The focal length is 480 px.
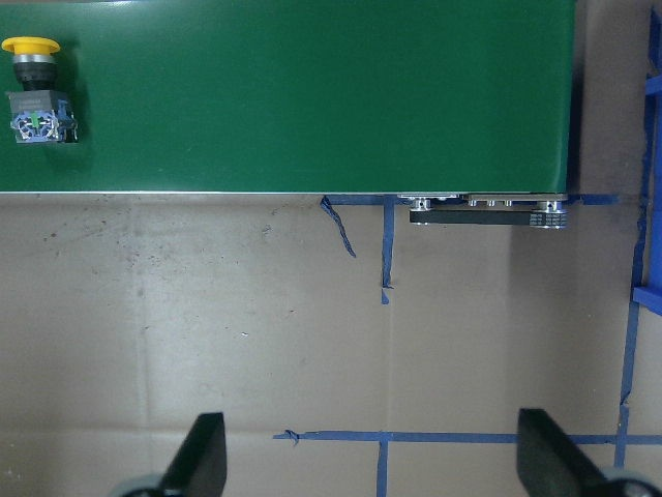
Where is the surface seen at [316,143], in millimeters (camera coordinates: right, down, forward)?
(-14, -84, 385)

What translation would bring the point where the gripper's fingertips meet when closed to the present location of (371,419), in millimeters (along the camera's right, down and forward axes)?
(27, 116, 328)

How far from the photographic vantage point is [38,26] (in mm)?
384

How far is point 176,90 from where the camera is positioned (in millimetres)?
384

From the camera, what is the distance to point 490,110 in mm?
377

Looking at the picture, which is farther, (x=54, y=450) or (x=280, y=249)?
(x=54, y=450)

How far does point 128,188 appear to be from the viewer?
39.4 centimetres

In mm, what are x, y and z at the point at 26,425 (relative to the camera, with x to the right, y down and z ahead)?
(-323, 186, 503)

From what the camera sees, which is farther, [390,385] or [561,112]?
[390,385]

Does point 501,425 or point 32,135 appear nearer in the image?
point 32,135

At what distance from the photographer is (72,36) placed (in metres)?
0.38

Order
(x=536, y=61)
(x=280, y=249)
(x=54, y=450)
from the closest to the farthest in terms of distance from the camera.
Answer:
(x=536, y=61) → (x=280, y=249) → (x=54, y=450)

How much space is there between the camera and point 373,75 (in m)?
0.38

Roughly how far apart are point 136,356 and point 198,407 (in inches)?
3.21

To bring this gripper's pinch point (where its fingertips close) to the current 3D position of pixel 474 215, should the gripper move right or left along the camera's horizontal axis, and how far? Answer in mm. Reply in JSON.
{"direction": "right", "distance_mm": 105}

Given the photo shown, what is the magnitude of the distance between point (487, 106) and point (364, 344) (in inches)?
9.72

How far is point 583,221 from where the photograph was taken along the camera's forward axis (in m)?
0.45

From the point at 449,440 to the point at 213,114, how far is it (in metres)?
0.38

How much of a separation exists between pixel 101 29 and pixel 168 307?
0.25 m

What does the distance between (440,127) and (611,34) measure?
0.652 ft

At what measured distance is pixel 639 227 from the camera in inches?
17.80

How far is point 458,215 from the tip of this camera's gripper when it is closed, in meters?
0.27

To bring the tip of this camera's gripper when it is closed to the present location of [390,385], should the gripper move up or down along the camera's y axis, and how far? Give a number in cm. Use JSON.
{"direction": "down", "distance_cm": 8.0}

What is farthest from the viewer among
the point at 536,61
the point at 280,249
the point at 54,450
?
the point at 54,450

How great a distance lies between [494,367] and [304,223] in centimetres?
23.5

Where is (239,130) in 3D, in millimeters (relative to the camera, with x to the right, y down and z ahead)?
(-75, -94, 386)

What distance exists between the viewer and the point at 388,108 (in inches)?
14.96
